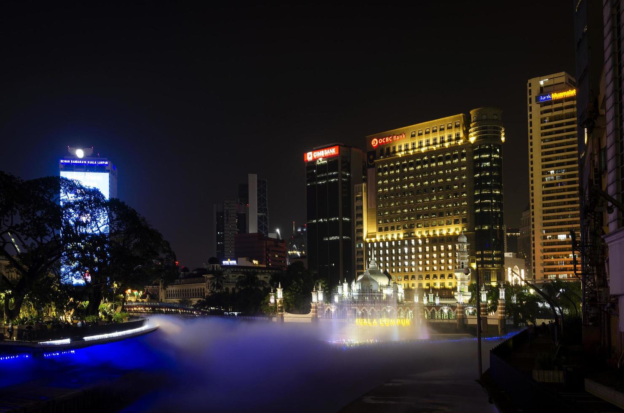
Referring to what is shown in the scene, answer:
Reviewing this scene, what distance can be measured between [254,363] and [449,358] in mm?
23116

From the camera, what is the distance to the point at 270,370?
67.3m

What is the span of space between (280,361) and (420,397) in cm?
3552

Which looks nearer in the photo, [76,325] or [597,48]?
[597,48]

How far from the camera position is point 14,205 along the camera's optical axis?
211ft

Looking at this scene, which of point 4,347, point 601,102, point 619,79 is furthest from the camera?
point 4,347

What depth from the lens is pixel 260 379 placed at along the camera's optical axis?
59.7m

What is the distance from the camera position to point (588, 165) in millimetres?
43031

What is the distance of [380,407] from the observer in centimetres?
3962

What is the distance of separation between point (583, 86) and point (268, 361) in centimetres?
4938

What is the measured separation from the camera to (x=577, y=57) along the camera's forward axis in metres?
48.3

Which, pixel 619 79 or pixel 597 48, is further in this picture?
pixel 597 48

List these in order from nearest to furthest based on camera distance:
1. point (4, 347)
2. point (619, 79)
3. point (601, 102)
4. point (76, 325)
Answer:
point (619, 79)
point (601, 102)
point (4, 347)
point (76, 325)

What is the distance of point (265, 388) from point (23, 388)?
22.1 meters

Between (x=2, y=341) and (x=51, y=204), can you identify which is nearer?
(x=2, y=341)

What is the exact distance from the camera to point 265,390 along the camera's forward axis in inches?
2101

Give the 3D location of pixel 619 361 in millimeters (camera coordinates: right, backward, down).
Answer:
(14806, -29453, 7489)

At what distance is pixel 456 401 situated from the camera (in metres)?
40.1

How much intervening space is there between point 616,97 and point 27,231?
5902 cm

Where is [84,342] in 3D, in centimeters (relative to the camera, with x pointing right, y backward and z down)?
(-2448, -6562, 1460)

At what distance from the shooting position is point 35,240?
224 ft

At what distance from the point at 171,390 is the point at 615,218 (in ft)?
126

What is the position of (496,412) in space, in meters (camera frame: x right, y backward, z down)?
(10.31, -34.06, 11.51)
